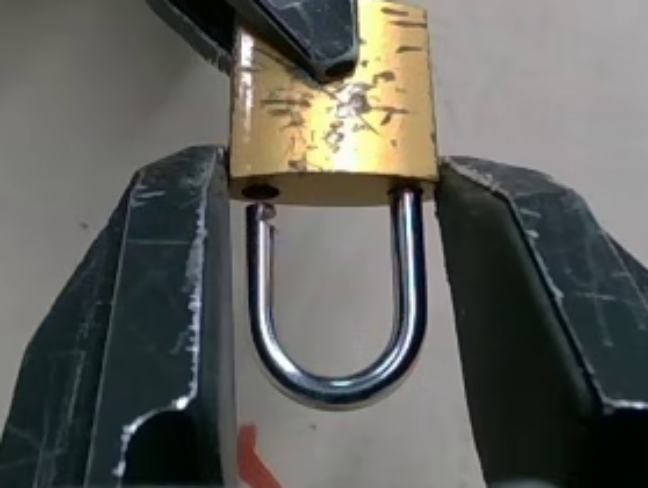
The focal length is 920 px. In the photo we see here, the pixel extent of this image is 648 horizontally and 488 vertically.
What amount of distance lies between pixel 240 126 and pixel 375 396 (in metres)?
0.032

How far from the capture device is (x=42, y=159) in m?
0.171

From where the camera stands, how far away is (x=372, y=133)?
0.331ft

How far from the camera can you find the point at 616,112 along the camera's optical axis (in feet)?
0.757

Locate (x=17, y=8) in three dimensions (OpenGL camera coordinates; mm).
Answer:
(-63, 49, -183)

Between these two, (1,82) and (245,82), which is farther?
(1,82)

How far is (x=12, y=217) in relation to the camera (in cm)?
16.4

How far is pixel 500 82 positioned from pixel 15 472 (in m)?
0.180

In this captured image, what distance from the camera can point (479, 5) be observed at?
23.0 cm

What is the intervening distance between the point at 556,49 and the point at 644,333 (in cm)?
17.5

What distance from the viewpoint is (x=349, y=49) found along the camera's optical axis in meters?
0.100

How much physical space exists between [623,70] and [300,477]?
0.140 meters

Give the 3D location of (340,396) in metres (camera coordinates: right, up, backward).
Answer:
(0.002, -0.015, -0.097)

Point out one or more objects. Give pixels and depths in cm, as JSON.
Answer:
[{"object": "brass padlock", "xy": [337, 117], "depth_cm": 10.1}]

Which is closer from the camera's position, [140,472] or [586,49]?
[140,472]

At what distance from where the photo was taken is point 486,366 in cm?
8.8

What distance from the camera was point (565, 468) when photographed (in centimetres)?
6.9

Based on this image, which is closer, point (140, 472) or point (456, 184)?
point (140, 472)
